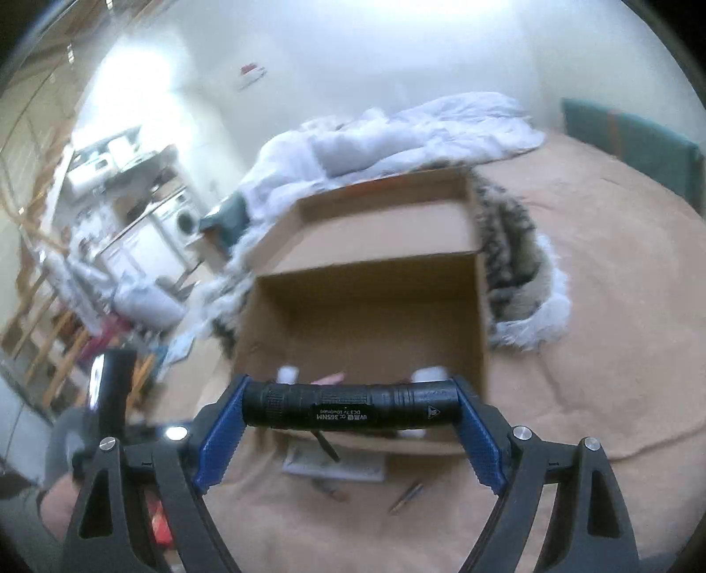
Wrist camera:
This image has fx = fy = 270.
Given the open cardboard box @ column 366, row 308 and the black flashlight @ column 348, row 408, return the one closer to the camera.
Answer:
black flashlight
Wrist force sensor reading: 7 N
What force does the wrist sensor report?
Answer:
The wrist sensor reports a force of 7 N.
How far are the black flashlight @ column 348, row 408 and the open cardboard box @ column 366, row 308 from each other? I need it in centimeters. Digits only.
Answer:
28.7
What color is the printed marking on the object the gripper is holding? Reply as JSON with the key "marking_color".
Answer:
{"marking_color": "white"}
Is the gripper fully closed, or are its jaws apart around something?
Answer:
Apart, gripping an object
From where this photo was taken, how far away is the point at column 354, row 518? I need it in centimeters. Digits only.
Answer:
22.4
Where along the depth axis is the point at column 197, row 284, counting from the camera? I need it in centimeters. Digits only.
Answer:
224.7
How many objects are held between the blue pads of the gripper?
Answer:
Just one
